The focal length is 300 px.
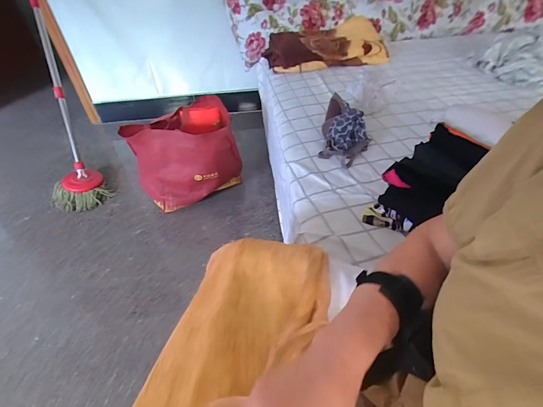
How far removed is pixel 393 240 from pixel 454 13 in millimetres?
1538

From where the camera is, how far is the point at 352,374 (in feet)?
0.807

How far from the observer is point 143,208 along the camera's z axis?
130.2 cm

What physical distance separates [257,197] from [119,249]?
58.4 cm

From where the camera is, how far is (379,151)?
0.817 metres

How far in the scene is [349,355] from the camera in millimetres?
253

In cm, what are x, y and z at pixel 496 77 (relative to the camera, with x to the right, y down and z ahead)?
(85.9, -48.3, 115.8)

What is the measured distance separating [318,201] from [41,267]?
107.9 cm

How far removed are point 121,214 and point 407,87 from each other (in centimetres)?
125.4

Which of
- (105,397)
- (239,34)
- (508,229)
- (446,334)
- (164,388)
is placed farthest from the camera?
(239,34)

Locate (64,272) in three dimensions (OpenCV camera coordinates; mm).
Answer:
(-751, 252, 1090)

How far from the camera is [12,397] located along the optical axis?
2.555ft

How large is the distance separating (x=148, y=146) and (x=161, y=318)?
0.668 meters

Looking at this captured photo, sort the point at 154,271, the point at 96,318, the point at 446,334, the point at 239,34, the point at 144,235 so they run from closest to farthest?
the point at 446,334 < the point at 96,318 < the point at 154,271 < the point at 144,235 < the point at 239,34

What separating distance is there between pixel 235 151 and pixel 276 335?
98.0cm

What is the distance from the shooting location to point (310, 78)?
1203 mm

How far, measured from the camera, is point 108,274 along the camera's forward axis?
1.056 metres

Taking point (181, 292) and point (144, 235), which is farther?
point (144, 235)

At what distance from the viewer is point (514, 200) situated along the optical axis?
19.0 cm

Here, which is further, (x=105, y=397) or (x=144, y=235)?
(x=144, y=235)

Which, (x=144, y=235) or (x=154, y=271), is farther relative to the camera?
(x=144, y=235)

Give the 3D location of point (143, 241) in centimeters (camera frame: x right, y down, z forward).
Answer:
(-49.1, 14.6, 115.8)

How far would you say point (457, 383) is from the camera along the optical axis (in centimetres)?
19.7
